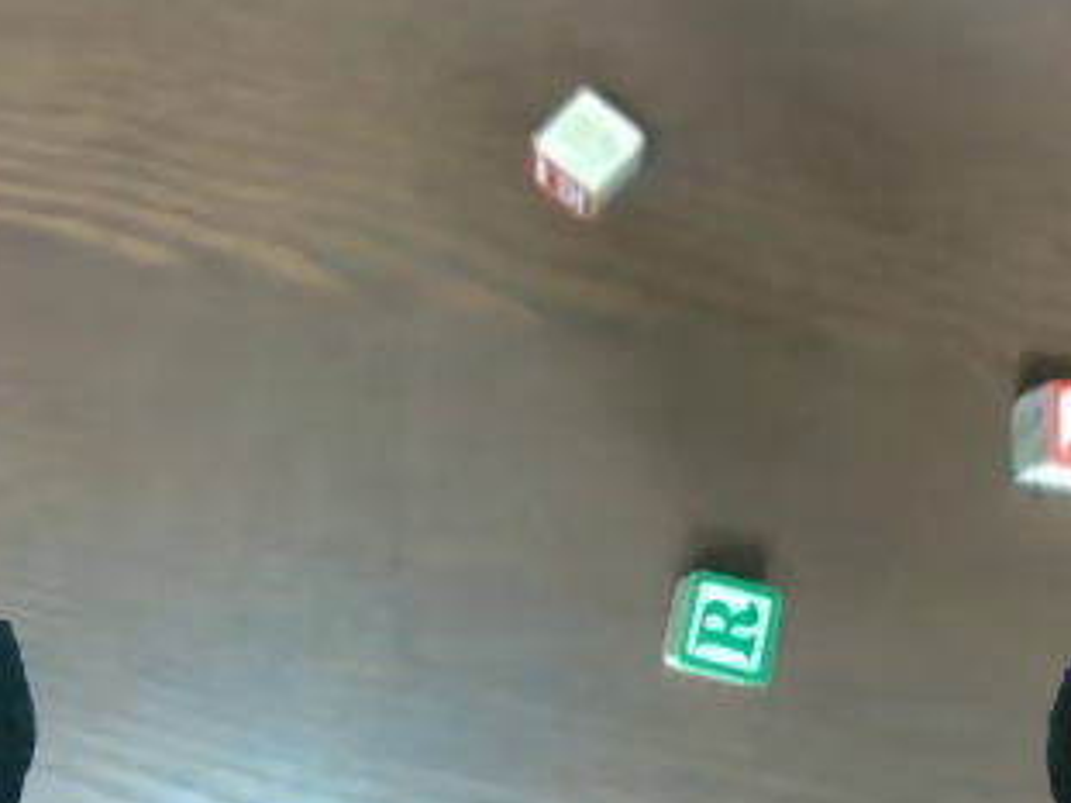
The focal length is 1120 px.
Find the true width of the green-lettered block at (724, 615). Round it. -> In reality, the green-lettered block at (724, 615) is 3 centimeters wide.
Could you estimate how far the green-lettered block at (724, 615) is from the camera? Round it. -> Relative to the camera, the green-lettered block at (724, 615) sits at a depth of 35 centimeters.
